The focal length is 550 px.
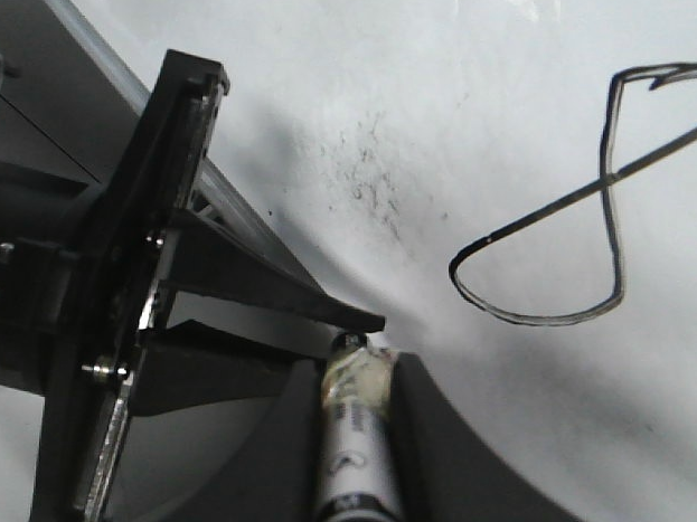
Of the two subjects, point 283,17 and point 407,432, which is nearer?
point 407,432

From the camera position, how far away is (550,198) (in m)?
0.18

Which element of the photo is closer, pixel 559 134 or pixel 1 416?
pixel 559 134

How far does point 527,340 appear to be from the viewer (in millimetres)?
195

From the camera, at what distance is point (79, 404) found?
15.9cm

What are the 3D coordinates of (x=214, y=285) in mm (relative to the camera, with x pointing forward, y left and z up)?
(162, 40, -7)

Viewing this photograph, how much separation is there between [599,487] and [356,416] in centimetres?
13.9

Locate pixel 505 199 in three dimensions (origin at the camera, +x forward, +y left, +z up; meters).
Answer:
(0.188, -0.054, 0.021)

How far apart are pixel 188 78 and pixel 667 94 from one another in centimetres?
14.0

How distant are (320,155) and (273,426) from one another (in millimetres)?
178

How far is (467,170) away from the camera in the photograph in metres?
0.20

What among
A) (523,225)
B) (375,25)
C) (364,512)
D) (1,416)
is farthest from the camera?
(1,416)

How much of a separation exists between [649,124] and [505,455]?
13.0cm

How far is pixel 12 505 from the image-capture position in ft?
1.45

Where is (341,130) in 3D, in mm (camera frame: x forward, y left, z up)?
(235, 3, 56)

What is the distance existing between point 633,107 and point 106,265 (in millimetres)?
153

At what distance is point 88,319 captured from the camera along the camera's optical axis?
5.87 inches

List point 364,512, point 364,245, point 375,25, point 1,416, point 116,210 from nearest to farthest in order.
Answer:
point 364,512 < point 116,210 < point 375,25 < point 364,245 < point 1,416

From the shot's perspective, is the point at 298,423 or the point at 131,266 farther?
the point at 131,266

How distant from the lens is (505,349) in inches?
7.96

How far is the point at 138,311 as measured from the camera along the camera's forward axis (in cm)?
16.0

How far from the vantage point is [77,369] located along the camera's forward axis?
0.501 feet

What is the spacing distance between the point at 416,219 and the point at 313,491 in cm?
15.4
